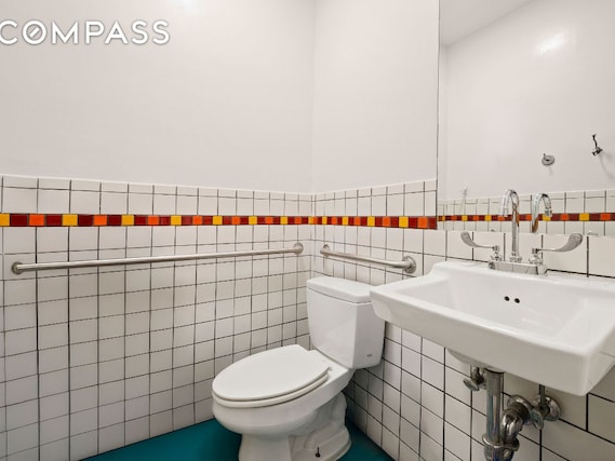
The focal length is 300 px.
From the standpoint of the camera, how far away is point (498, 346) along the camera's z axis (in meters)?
0.54

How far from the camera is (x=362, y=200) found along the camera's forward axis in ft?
5.01

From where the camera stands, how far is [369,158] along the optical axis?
151 centimetres

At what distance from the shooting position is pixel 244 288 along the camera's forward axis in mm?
1680

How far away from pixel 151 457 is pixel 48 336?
0.69m

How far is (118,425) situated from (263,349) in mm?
725

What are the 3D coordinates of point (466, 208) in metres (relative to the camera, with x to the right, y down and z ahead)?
(0.62, -0.08, 1.12)

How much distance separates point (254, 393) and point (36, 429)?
955 mm

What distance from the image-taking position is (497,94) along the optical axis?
1042 millimetres

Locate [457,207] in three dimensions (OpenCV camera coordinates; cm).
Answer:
(59, -9, 114)

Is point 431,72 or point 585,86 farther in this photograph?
point 431,72

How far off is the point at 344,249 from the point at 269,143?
30.1 inches

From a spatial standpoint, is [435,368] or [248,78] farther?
[248,78]

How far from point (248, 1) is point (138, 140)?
100 cm

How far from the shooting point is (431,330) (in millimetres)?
672

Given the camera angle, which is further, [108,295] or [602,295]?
[108,295]

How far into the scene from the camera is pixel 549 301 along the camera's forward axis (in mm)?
763

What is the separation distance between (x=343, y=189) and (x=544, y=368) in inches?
50.4

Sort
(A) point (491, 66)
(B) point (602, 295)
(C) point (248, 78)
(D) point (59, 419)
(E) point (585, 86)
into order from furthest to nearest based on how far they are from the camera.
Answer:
(C) point (248, 78) > (D) point (59, 419) > (A) point (491, 66) > (E) point (585, 86) > (B) point (602, 295)

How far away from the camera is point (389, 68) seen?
1381mm

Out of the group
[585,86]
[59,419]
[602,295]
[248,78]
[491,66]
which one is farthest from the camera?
[248,78]

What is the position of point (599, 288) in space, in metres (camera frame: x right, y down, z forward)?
(0.70, 0.14, 0.68)

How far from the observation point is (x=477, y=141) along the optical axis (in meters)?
1.10
